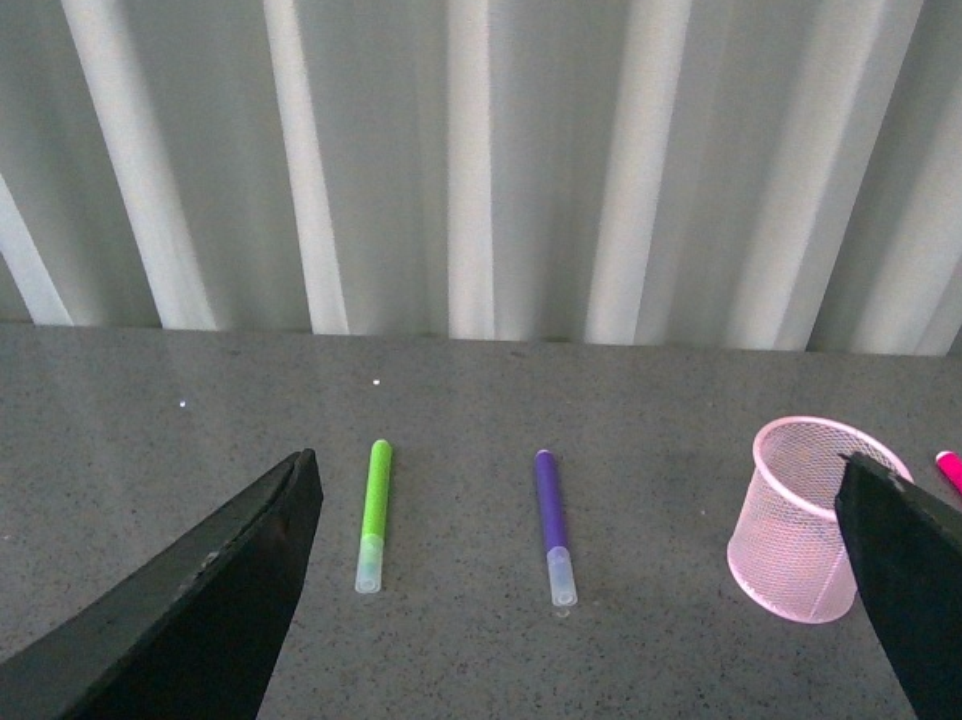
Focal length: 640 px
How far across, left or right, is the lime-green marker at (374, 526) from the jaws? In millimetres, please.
105 millimetres left or so.
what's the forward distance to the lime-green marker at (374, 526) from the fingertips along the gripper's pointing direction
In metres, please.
Looks like 0.241 metres.
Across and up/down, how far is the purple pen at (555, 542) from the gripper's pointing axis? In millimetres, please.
The gripper should go 19 millimetres right and 263 millimetres down.
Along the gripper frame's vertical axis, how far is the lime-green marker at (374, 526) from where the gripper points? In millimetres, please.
Move 259 millimetres down.
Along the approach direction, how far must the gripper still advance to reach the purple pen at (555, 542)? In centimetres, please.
Roughly 23.0 centimetres.
